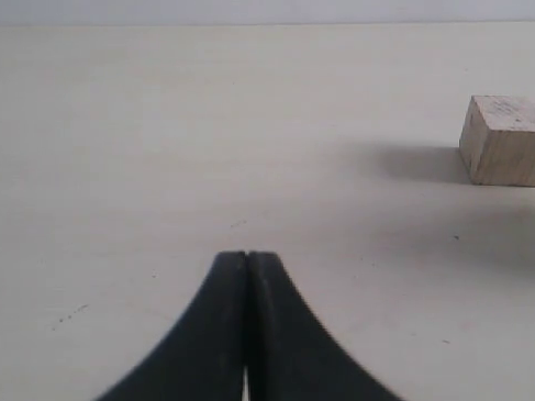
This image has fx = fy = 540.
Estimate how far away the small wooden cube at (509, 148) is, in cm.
41.1
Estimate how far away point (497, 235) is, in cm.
37.0
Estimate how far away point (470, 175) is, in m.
0.421
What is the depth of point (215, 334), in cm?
8.2
